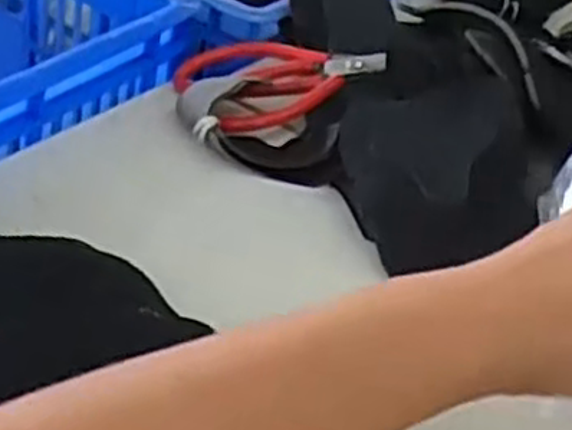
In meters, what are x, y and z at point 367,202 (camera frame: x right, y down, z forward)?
(0.047, -0.008, 0.549)

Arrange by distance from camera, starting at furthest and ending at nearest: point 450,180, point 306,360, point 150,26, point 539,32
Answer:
point 539,32 > point 150,26 > point 450,180 > point 306,360

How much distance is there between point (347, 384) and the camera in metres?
0.25

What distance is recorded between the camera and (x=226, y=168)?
22.71 inches

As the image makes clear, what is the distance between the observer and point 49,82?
60.3cm

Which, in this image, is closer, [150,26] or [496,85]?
[496,85]

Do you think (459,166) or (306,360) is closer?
(306,360)

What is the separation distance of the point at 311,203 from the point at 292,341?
12.65 inches

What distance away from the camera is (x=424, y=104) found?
580mm

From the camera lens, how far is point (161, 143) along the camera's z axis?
0.59 metres

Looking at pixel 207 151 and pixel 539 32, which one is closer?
pixel 207 151

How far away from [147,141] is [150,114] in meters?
0.03

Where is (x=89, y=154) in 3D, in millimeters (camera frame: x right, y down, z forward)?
(-118, -37, 575)

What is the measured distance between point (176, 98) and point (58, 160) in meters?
0.10

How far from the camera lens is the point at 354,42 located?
2.263 feet

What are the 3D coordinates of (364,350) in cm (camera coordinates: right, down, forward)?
(2.0, 3.5, 24.9)

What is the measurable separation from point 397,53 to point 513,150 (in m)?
0.11

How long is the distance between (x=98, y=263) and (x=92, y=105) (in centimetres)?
24.5

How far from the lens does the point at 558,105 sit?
584 mm

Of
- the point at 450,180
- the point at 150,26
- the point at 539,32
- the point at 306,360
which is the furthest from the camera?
the point at 539,32

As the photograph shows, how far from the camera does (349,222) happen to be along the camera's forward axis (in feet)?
1.80

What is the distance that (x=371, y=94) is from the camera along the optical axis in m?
0.60

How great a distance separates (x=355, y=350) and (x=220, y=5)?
0.50m
